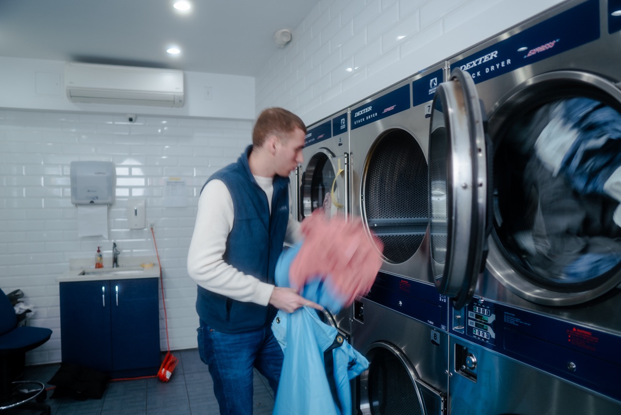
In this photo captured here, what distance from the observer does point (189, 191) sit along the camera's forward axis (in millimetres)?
4344

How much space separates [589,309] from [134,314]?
11.8ft

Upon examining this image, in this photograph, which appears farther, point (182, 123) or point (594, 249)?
point (182, 123)

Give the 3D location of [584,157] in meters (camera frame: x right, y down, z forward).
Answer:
(0.72, -0.13, 1.06)

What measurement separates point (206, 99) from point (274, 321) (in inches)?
125

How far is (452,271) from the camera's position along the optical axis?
3.00ft

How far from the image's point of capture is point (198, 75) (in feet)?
13.8

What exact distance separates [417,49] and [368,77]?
453mm

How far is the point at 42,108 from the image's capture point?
3811 millimetres

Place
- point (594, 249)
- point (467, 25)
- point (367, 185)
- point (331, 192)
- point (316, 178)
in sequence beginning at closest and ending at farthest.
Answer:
point (594, 249) < point (467, 25) < point (367, 185) < point (331, 192) < point (316, 178)

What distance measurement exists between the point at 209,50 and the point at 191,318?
8.92ft

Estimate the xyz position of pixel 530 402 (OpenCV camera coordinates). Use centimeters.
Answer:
(61, 54, 112)

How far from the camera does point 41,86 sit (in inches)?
149

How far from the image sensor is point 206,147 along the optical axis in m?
4.42

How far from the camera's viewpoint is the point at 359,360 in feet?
5.48

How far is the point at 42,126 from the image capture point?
395cm

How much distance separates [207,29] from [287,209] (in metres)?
1.97

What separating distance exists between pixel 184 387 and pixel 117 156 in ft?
7.70

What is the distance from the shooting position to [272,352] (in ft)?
5.93

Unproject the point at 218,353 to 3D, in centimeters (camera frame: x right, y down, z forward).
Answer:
(-38, 60, 167)

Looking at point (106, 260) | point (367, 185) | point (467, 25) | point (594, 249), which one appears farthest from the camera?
point (106, 260)

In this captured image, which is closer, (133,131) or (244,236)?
(244,236)
